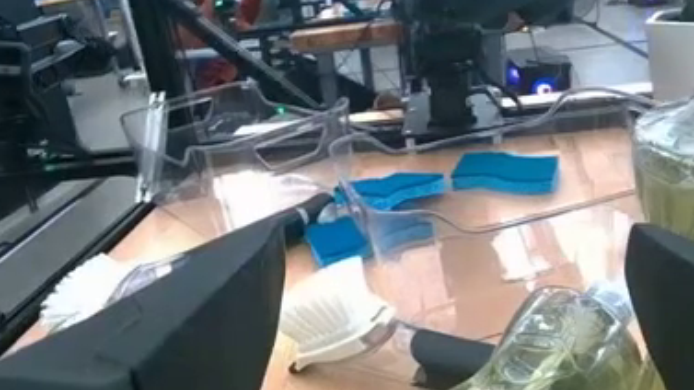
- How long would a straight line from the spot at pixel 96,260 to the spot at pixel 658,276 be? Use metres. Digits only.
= 0.545
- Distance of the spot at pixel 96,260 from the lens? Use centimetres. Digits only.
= 56.1
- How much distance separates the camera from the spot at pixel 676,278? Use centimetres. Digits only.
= 8.6
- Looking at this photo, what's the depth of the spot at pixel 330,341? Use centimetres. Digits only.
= 35.0
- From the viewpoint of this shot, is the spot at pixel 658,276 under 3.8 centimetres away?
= No
